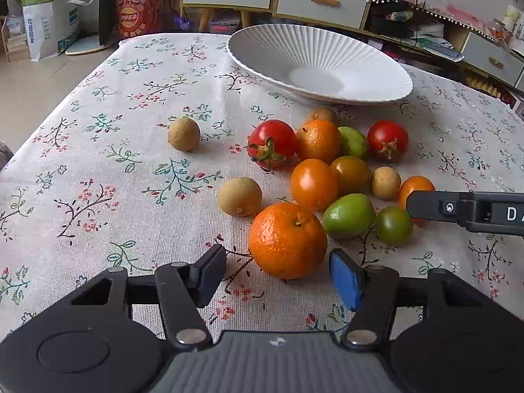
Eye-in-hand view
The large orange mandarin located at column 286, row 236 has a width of 0.041 m.
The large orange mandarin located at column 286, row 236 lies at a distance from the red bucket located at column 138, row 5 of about 1.301 m.
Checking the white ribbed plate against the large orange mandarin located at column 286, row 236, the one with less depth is the large orange mandarin.
